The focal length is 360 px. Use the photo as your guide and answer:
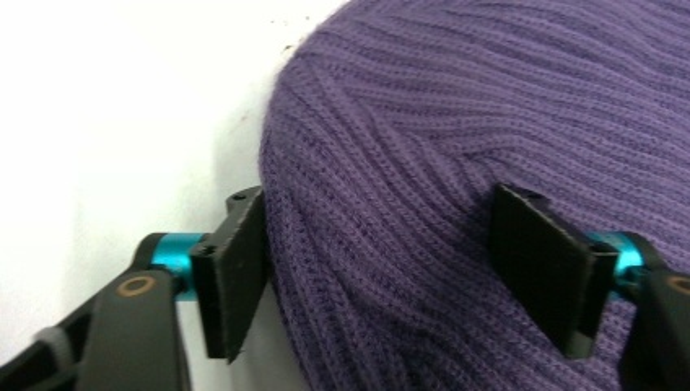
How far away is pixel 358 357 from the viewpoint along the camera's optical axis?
0.080 meters

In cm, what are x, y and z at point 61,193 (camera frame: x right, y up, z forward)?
(-8.4, 0.0, 10.3)

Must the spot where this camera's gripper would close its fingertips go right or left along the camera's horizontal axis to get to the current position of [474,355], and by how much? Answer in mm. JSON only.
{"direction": "right", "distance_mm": 20}

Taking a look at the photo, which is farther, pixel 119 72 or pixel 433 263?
pixel 119 72

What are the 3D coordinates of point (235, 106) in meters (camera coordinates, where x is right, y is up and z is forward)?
(-0.036, 0.029, 0.115)

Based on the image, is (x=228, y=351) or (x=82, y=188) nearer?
(x=228, y=351)

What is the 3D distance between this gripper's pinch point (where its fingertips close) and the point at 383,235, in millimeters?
27

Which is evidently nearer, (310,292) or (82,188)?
(310,292)

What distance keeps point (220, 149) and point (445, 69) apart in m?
0.070

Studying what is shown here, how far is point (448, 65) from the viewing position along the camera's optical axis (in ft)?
0.317

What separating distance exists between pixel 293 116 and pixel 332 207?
0.087ft

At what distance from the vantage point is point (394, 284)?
0.084m

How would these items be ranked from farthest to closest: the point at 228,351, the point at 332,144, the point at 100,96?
the point at 100,96, the point at 332,144, the point at 228,351

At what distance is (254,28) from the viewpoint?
0.122m

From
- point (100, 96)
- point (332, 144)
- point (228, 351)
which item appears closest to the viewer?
point (228, 351)

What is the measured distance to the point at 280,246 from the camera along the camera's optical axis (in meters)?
0.085

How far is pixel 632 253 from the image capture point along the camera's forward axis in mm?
68

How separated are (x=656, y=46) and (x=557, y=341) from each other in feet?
0.299

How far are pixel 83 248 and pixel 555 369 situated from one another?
126 mm

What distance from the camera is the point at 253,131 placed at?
0.102m

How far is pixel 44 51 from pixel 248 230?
0.330ft

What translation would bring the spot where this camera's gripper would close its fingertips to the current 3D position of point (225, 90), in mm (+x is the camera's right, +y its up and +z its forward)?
(-48, 41, 3)

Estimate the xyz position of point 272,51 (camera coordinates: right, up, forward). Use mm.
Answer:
(-25, 49, 121)

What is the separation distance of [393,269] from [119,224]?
0.263 feet

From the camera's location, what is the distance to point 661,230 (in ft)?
0.290

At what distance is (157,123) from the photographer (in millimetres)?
111

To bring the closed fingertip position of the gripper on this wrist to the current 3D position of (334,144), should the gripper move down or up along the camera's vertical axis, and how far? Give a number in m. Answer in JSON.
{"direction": "up", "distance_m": 0.019}
